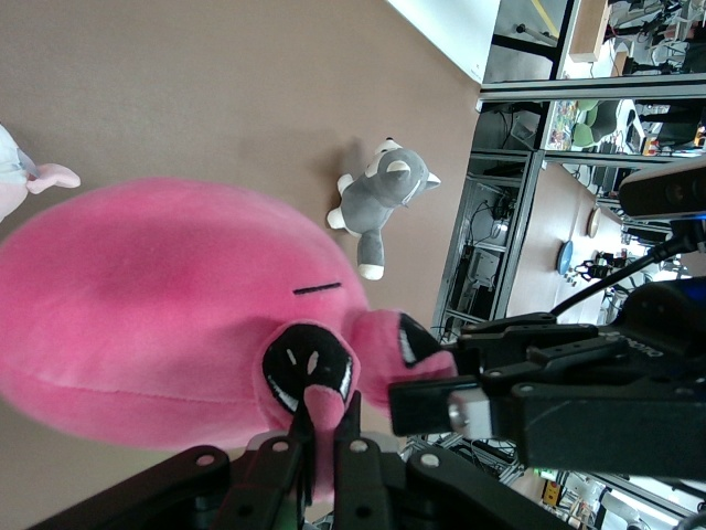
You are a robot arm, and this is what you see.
closer to camera (point (400, 195) vs point (79, 142)) ... point (79, 142)
point (360, 63) camera depth ... 0.825 m
point (280, 262) z distance from camera ... 0.188 m
